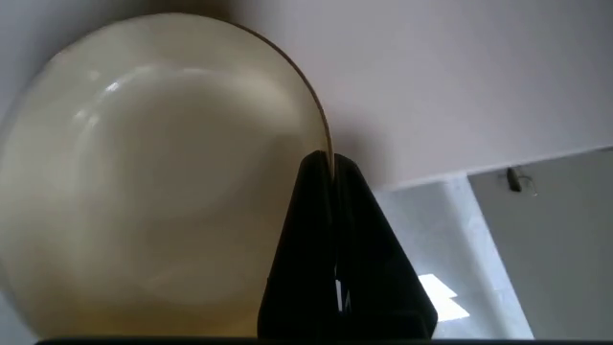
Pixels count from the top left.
Prompt: Between the spot at (460, 223) and the spot at (470, 313), how far is it?
(a) 45.9 cm (b) 27.3 cm (c) 16.3 cm
Response: (c)

Prompt: From this vantage point, how far off is the spot at (449, 231)?
(a) 28.7 cm (b) 20.4 cm (c) 40.4 cm (d) 56.9 cm
Response: (d)

Prompt: From this vantage point, how far off is the spot at (477, 260)?
(a) 38.9 cm (b) 56.1 cm
Response: (b)

